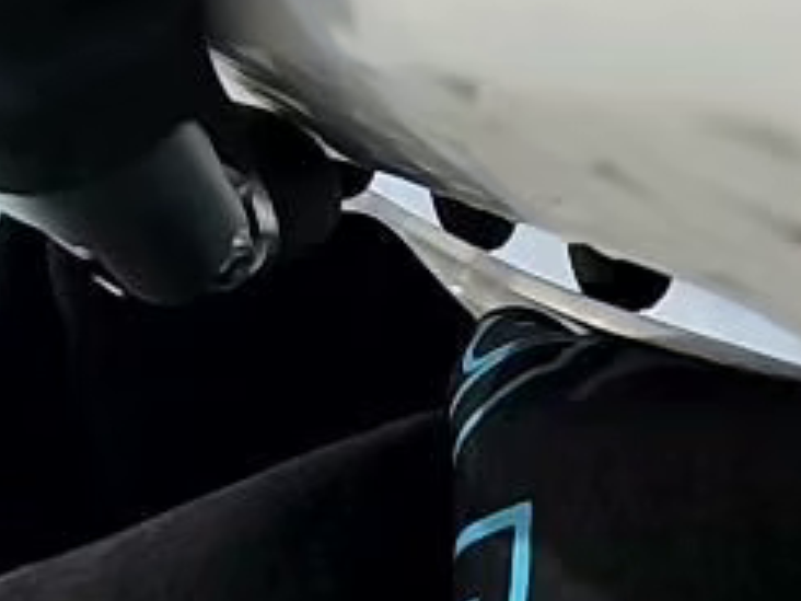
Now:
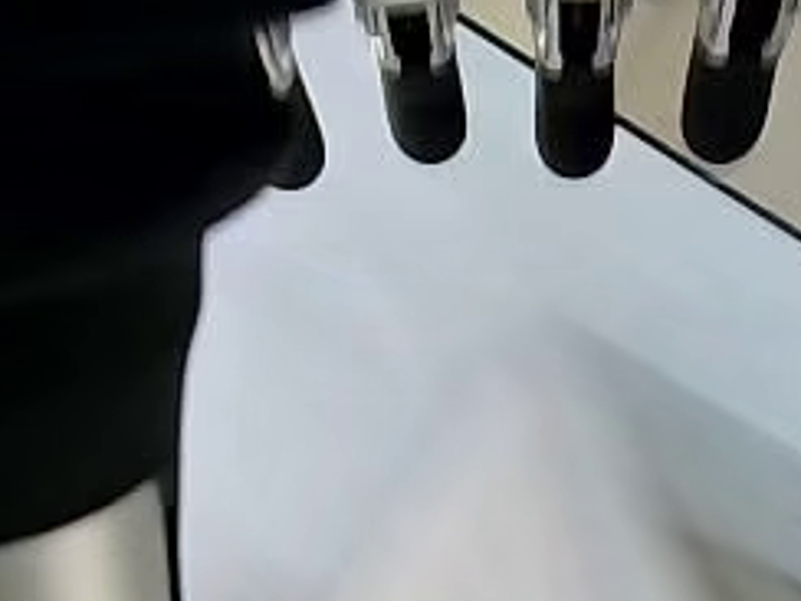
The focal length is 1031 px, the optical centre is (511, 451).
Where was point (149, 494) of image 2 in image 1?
on the gripper
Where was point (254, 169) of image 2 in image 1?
on the gripper
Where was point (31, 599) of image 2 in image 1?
moved
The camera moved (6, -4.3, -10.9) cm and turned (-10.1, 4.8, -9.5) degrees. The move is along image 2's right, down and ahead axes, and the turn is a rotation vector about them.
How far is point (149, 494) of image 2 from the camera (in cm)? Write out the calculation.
Match in image 1: it moves with the camera, so can't triangulate
Estimated depth ≈ 6.7 cm
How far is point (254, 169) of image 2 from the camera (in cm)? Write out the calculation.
Match in image 1: it moves with the camera, so can't triangulate
Estimated depth ≈ 5.8 cm
